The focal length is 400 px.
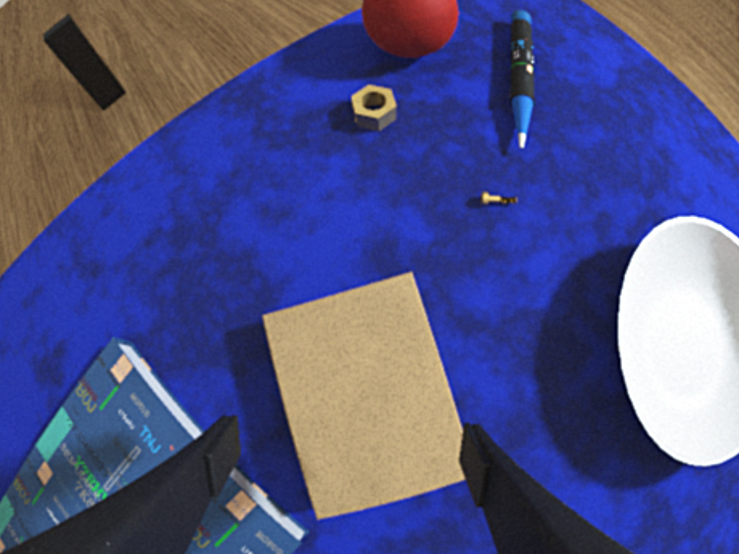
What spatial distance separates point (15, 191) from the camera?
4.084ft

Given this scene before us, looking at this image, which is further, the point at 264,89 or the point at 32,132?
the point at 32,132

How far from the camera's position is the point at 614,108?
245 millimetres

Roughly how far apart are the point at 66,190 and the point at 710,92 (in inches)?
109.57

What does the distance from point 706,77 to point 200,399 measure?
222.9 cm

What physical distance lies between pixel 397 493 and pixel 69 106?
6.627 feet

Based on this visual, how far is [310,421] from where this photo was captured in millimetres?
174

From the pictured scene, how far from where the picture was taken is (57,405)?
7.90 inches

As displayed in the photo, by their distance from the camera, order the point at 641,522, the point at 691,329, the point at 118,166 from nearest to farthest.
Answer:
the point at 641,522, the point at 691,329, the point at 118,166

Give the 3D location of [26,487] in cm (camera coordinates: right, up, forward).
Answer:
(-22.0, -13.7, 16.6)

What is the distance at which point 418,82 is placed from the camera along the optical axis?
0.836 feet

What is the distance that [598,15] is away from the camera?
0.28m

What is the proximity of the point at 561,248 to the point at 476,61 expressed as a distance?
0.497 feet

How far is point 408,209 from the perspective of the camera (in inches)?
8.92

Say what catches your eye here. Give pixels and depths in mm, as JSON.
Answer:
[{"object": "box", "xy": [365, 397], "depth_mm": 176}, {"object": "bowl", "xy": [698, 341], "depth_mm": 190}, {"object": "bolt", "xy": [495, 199], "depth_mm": 220}, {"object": "nut", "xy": [371, 100], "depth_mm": 245}, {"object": "book", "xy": [121, 448], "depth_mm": 175}, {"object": "marker", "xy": [521, 71], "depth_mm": 236}]

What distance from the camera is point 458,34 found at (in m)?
0.27

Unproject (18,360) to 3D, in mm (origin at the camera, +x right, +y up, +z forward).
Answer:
(-256, -62, 210)

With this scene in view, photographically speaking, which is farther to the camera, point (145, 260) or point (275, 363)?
point (145, 260)
